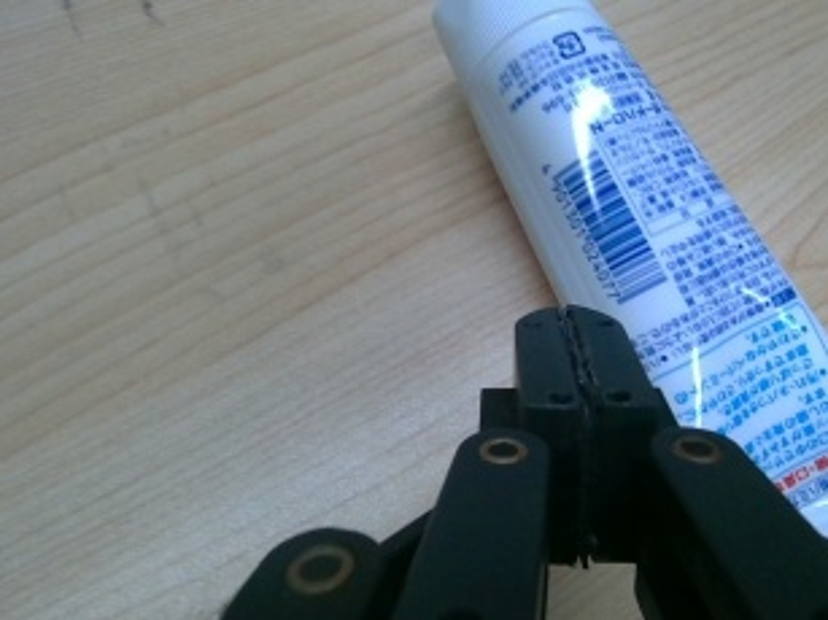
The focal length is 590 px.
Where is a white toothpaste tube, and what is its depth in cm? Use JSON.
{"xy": [654, 254], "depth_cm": 11.8}
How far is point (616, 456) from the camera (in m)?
0.078
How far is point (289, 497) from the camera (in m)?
0.125
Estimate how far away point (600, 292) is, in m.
0.122
